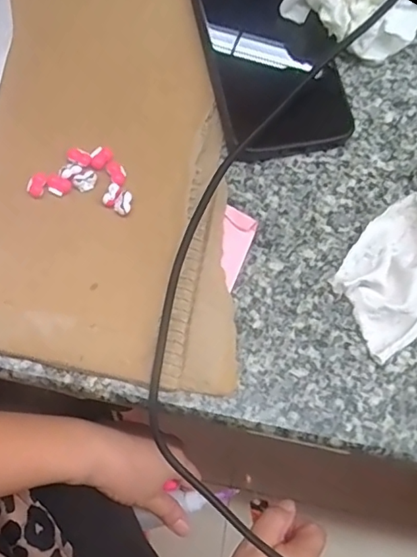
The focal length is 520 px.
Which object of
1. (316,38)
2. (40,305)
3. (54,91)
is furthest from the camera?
(316,38)

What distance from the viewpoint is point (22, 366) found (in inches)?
10.95

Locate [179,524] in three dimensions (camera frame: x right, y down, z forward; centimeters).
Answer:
(-2.5, 20.1, 41.2)

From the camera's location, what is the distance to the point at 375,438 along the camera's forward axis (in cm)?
30.1

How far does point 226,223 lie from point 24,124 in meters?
0.138

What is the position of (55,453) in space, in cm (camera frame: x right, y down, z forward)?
(-10.1, 11.6, 32.3)

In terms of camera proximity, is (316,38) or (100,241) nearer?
(100,241)

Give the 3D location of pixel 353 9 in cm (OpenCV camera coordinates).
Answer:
(8.6, -16.7, 36.8)

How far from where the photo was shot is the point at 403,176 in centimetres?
36.1

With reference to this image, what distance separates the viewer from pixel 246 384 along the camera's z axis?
0.297 metres

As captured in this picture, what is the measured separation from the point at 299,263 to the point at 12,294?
6.73 inches

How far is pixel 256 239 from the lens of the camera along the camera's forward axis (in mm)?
328

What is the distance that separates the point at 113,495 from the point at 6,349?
0.164 m

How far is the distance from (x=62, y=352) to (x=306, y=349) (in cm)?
13.9

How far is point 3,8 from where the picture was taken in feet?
1.108

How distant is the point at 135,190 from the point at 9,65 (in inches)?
4.70

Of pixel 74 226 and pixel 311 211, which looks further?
pixel 311 211

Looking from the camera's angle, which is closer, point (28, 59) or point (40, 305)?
point (40, 305)

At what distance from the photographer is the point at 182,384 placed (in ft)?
0.950

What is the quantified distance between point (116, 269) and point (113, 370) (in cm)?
5.9

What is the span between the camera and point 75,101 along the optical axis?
1.069ft

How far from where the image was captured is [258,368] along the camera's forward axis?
30.2cm

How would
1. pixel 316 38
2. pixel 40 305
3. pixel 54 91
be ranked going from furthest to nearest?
1. pixel 316 38
2. pixel 54 91
3. pixel 40 305
